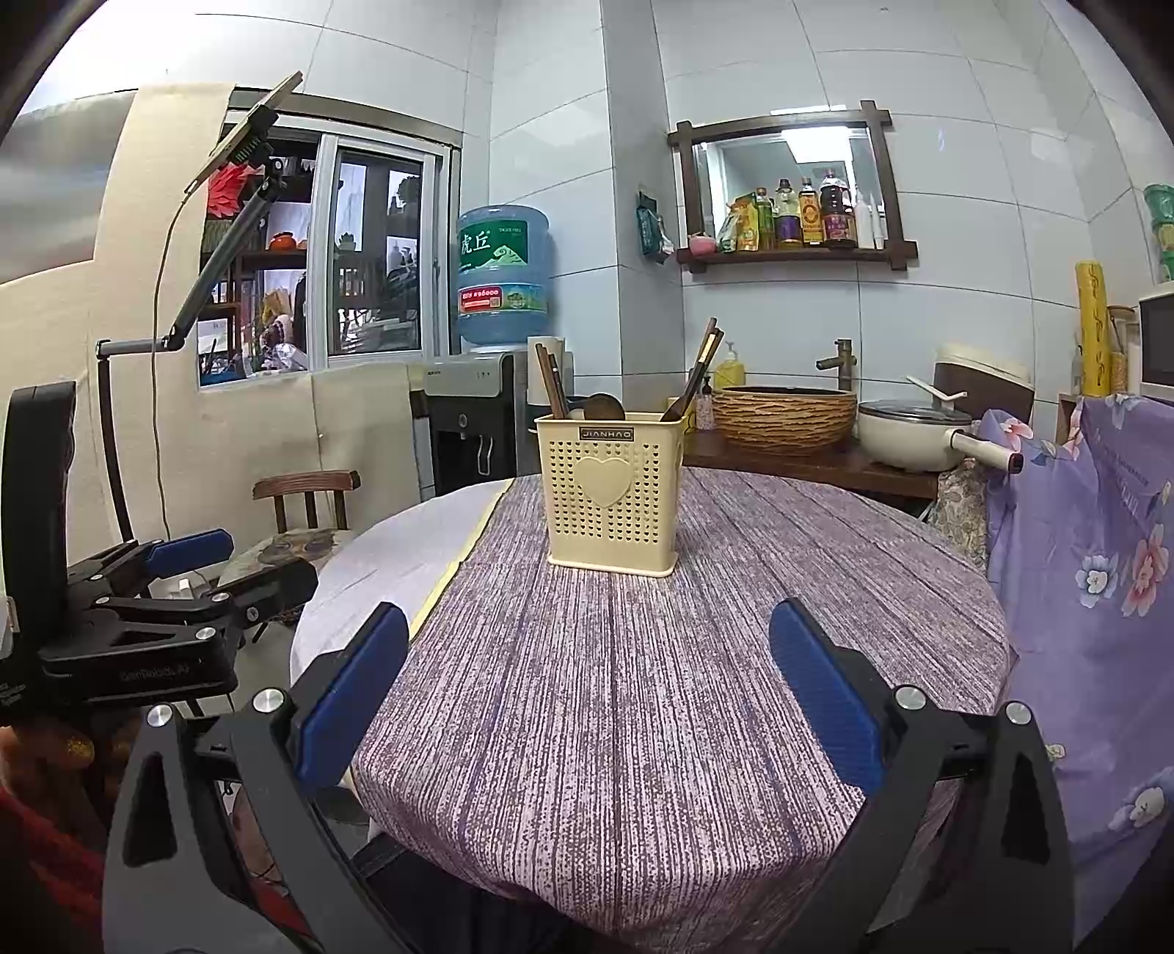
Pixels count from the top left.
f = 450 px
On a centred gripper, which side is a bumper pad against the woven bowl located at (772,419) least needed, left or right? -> Left
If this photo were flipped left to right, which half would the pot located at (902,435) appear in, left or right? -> Left
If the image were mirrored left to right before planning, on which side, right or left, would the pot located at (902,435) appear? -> Left
